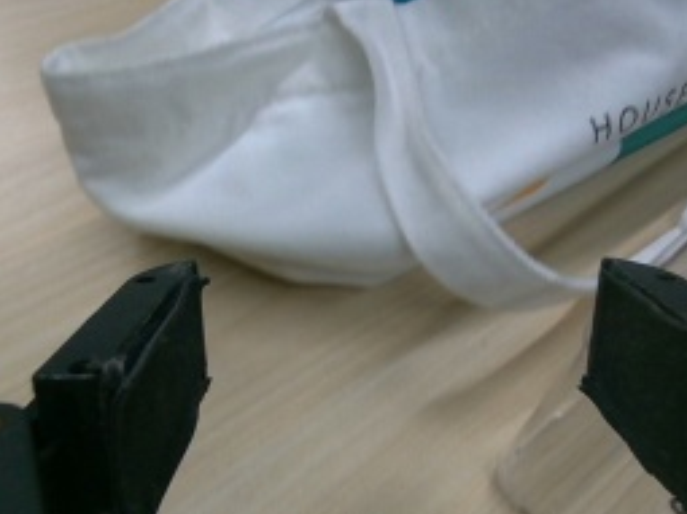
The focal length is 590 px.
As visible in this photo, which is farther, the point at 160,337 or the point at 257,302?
the point at 257,302

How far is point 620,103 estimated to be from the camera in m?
0.198

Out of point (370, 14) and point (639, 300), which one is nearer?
point (639, 300)

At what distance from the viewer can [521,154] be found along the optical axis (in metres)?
0.193

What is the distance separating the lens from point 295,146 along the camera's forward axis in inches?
8.11

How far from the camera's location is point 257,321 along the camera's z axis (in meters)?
0.210

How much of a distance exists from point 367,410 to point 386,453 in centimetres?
1.5

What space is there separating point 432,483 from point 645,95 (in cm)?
14.9

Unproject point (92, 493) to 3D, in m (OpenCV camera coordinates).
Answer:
(-0.030, 0.028, 0.069)

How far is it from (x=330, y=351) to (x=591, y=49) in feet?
0.460

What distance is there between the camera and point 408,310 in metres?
0.217

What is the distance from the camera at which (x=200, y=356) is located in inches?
3.81

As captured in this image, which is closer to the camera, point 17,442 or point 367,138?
point 17,442

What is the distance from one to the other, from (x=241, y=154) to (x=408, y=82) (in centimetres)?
6.3

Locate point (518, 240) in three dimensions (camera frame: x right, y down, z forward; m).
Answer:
(0.073, -0.007, 0.242)

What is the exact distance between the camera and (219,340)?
0.205 metres

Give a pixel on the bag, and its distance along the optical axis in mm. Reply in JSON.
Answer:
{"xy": [321, 103], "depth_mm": 207}

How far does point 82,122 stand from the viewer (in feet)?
0.626
